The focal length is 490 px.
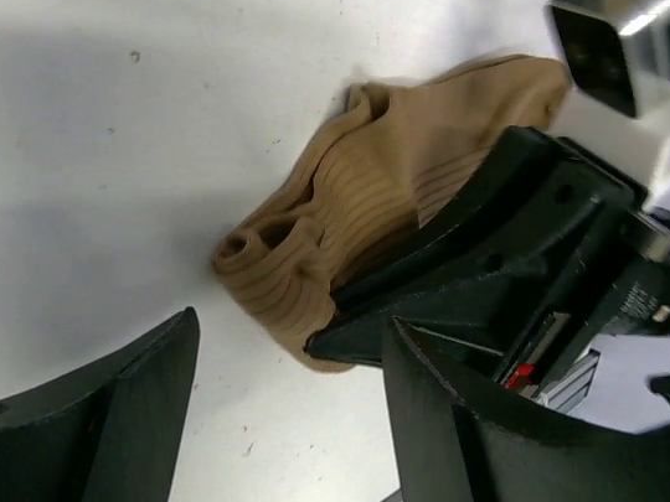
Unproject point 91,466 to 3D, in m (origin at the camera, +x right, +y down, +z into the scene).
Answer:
(-0.039, 0.035, 0.075)

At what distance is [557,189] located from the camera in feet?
0.58

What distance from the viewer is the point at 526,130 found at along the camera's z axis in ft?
0.67

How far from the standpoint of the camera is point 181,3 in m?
0.15

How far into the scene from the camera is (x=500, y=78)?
0.26 meters

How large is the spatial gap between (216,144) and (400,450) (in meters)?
0.12

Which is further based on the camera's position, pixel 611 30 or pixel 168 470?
pixel 611 30

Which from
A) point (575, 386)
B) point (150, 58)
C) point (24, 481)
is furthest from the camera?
point (575, 386)

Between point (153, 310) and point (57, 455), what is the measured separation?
0.11m

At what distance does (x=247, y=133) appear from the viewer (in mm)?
178

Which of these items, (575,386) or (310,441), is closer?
(310,441)

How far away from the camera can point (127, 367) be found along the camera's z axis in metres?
0.10

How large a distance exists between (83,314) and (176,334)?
5.3 centimetres

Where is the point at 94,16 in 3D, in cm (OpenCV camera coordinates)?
(-6.6, -6.5, 13.2)

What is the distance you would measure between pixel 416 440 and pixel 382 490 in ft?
0.94

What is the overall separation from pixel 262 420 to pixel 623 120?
0.658 ft

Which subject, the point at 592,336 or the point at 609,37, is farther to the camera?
the point at 592,336

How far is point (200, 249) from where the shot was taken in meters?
0.18

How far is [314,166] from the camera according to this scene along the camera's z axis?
0.20 m

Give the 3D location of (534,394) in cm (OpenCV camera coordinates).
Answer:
(8.6, 6.2, 21.2)

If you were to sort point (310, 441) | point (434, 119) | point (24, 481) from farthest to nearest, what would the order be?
point (310, 441) > point (434, 119) > point (24, 481)

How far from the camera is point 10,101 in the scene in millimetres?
123

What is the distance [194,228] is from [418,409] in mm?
109
